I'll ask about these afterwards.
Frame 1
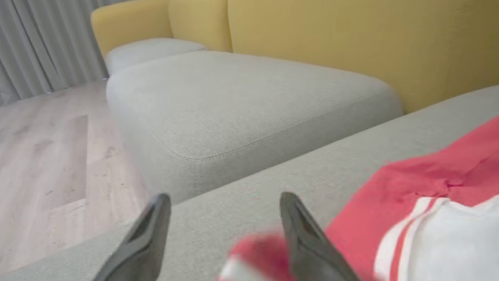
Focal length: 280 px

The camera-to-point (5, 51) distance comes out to 261.6 cm.
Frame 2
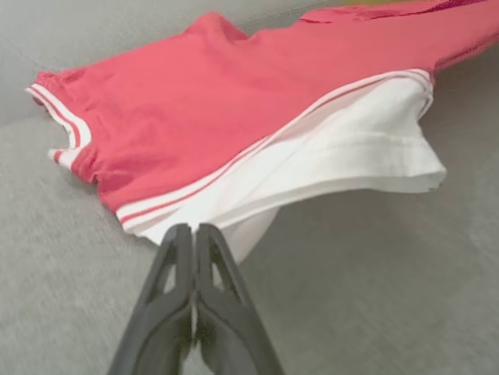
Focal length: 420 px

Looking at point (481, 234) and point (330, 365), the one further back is point (481, 234).
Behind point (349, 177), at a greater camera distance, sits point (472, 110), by 13.6 cm.
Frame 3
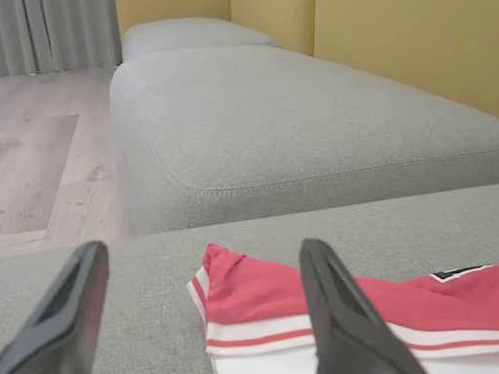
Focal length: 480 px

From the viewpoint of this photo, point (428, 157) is 65.1 cm away.
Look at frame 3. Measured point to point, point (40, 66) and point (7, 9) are 41.4 cm apart.
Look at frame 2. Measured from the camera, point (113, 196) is 20.8 cm away.
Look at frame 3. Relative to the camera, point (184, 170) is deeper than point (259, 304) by 37.6 cm.
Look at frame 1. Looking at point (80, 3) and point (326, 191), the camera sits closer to point (326, 191).
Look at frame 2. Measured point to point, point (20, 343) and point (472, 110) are 28.8 cm apart.
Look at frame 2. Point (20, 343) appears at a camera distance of 14.9 cm.
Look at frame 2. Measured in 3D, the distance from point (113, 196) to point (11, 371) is 9.4 cm.
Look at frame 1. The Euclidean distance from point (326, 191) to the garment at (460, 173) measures 10.7 cm.
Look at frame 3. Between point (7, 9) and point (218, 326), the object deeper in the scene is point (7, 9).
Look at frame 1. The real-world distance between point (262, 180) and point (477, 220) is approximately 19.8 cm.
